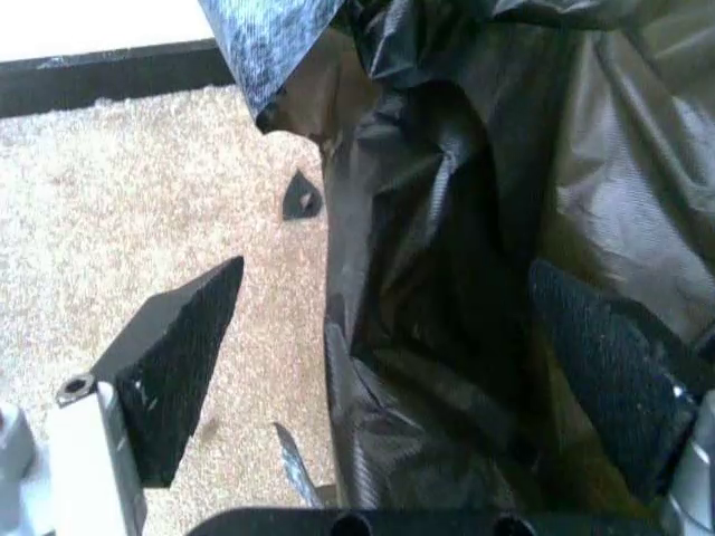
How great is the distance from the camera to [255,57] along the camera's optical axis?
12.1cm

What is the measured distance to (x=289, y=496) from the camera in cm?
32.2

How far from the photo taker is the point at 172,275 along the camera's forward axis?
15.14 inches

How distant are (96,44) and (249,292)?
0.261 m

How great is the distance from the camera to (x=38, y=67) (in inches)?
15.22

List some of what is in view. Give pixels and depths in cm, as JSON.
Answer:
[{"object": "carpet", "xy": [112, 223], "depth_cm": 39.3}]

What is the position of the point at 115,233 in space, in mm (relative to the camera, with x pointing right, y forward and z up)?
(-263, 391, 28)

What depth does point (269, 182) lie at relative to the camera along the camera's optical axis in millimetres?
426

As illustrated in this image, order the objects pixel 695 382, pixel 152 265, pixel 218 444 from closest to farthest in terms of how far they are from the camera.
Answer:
pixel 695 382
pixel 218 444
pixel 152 265

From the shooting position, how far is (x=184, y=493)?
1.053 ft

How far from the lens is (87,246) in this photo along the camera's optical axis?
38.4 cm

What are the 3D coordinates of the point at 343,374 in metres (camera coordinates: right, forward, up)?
(-0.003, 0.098, -0.022)

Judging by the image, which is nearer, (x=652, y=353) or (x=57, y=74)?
(x=652, y=353)

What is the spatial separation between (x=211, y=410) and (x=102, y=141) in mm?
276

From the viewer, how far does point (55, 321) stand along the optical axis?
0.359m

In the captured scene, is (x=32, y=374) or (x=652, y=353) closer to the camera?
(x=652, y=353)

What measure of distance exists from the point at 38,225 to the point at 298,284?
0.284m
